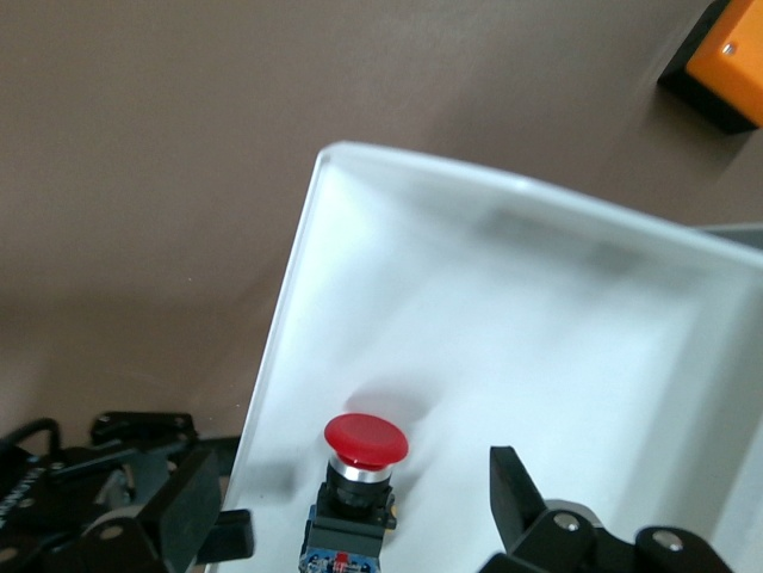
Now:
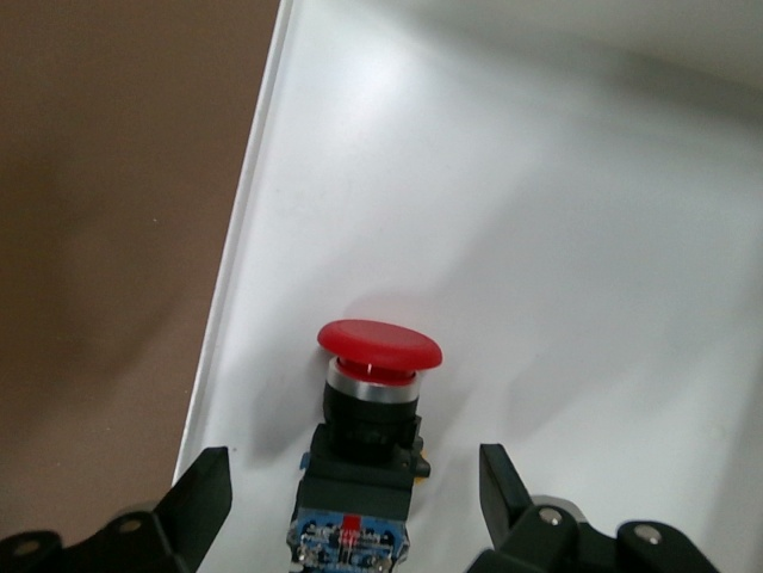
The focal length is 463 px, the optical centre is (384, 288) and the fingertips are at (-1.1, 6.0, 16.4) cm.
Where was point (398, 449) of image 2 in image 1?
[375, 508]
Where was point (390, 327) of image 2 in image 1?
[375, 422]
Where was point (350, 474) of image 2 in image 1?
[342, 526]
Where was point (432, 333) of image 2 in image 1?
[403, 425]
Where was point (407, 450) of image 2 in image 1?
[381, 509]
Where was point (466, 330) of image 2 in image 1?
[429, 422]
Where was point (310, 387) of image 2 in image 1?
[317, 456]
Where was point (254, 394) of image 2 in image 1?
[276, 460]
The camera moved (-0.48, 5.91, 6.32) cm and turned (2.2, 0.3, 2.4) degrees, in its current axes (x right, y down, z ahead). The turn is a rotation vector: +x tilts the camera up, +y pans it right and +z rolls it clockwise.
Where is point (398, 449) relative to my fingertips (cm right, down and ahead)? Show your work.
Same point in image 1: (375, 508)
Lens distortion: small
Corrected for the turn = (375, 508) rotated by (-2.2, -0.3, -2.4) degrees = (382, 530)
Parallax in y = 530 − 449 = 81 px
Pixels from centre = 530 − 288 = 242 px
Depth = (focal length × move down − pixels from centre × move ahead) ÷ parallax = (463 × 5.91 − 242 × 6.32) ÷ 81 = (2736.33 − 1529.44) ÷ 81 = 1206.89 ÷ 81 = 14.9 cm
Right of the camera = (x − centre x) × depth ÷ focal length = (398 − 384) × 14.9 ÷ 463 = 0.5 cm
Down from the camera = (y − centre y) × depth ÷ focal length = (449 − 288) × 14.9 ÷ 463 = 5.2 cm
Offset = (right, down, depth) − fingertips = (0.5, 5.2, 14.9) − (-1.1, 6.0, 16.4) = (1.6, -0.8, -1.5) cm
Is that point where the fingertips would close? yes
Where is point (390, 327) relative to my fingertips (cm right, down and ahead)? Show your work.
Same point in image 1: (375, 422)
Lens distortion: small
Corrected for the turn = (375, 422) rotated by (-2.2, -0.3, -2.4) degrees = (379, 442)
Parallax in y = 442 − 327 = 115 px
Pixels from centre = 442 − 288 = 154 px
Depth = (focal length × move down − pixels from centre × move ahead) ÷ parallax = (463 × 5.91 − 154 × 6.32) ÷ 115 = (2736.33 − 973.28) ÷ 115 = 1763.05 ÷ 115 = 15.3 cm
Right of the camera = (x − centre x) × depth ÷ focal length = (390 − 384) × 15.3 ÷ 463 = 0.2 cm
Down from the camera = (y − centre y) × depth ÷ focal length = (327 − 288) × 15.3 ÷ 463 = 1.3 cm
Offset = (right, down, depth) − fingertips = (0.2, 1.3, 15.3) − (-1.1, 6.0, 16.4) = (1.3, -4.7, -1.1) cm
Is that point where the fingertips would close? no
